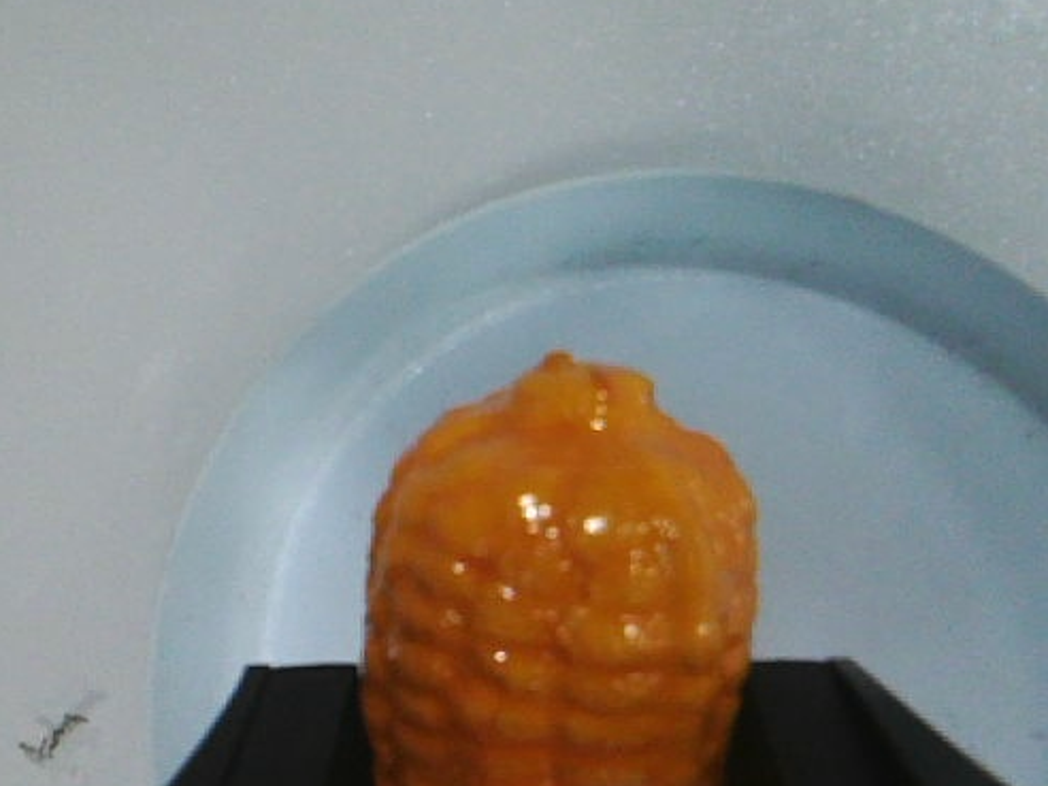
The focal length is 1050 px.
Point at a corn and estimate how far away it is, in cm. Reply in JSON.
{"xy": [565, 561], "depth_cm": 9.7}
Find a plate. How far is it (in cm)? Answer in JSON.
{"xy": [991, 527], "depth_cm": 17.8}
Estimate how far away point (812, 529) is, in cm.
18.5
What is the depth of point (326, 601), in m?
0.21
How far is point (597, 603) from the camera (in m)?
0.10
